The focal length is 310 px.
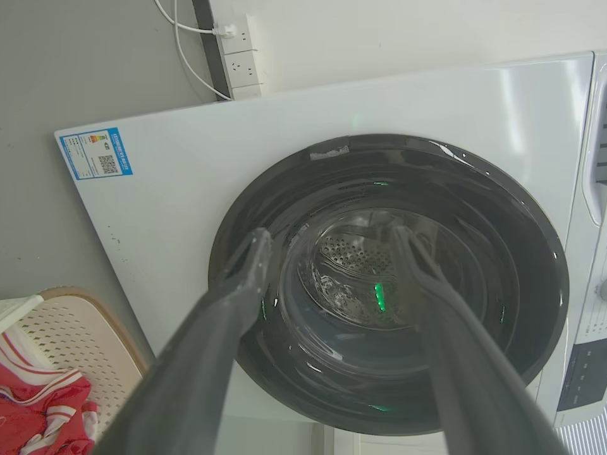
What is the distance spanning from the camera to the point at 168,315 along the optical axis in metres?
0.585

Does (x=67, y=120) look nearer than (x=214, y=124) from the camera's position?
No

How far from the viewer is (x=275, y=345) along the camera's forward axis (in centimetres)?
51.9

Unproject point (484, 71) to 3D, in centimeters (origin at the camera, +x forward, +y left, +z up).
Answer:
(31.5, -20.0, 17.3)

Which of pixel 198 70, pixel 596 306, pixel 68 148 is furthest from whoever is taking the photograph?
pixel 198 70

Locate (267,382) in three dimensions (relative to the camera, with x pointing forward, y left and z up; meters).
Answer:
(0.530, 0.058, -0.259)

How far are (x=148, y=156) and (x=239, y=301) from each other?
449mm

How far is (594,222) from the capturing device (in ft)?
1.182

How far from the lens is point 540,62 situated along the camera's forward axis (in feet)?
0.976

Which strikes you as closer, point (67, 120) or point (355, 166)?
point (355, 166)

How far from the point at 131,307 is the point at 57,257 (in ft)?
0.543

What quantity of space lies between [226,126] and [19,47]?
13.72 inches

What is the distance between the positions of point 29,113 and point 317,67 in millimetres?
675

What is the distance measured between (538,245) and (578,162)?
11.2 cm

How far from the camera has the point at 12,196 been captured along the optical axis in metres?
0.452

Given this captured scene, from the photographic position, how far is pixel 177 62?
0.817m

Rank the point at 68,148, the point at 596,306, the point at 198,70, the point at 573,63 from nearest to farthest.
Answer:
the point at 573,63 → the point at 596,306 → the point at 68,148 → the point at 198,70

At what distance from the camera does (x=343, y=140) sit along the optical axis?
0.367 metres

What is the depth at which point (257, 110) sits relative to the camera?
1.301 feet

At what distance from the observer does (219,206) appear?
1.532 ft

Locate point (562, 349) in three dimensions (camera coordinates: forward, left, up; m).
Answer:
(0.454, -0.418, -0.200)

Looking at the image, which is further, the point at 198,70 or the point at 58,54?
the point at 198,70

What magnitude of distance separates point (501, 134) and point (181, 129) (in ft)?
1.339
